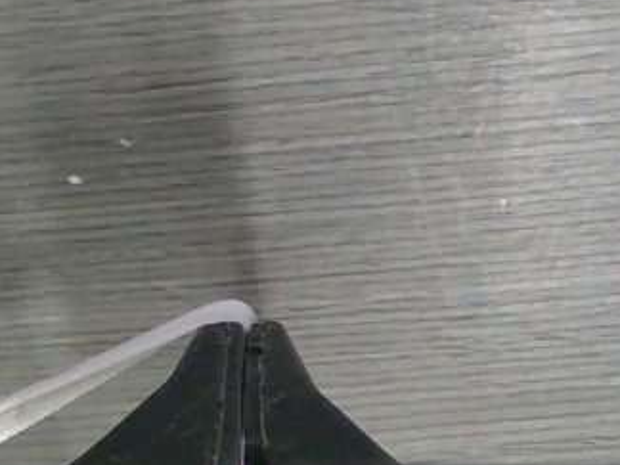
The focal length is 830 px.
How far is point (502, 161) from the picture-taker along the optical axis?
15.4 cm

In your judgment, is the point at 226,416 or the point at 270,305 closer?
the point at 226,416

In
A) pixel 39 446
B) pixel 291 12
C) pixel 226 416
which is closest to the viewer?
pixel 226 416

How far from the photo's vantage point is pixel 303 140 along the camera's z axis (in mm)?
150

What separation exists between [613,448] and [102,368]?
0.107 m

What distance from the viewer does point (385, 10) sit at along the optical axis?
14.4cm

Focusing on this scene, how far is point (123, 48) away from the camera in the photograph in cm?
14.3

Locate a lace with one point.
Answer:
(60, 389)

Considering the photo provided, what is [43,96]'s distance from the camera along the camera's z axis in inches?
5.71

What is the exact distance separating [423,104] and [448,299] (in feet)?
0.127

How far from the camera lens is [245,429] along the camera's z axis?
0.310 feet

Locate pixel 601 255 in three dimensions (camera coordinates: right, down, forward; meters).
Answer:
(0.055, 0.004, 0.161)

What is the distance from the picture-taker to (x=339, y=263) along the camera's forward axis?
0.520ft

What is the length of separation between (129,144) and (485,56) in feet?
0.213

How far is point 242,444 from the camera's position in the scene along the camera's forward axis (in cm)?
9.0

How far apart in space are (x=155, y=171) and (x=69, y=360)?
0.043 meters

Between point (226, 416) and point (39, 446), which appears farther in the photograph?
point (39, 446)

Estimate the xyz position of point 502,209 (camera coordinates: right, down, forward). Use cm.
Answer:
(3.5, -0.4, 15.7)
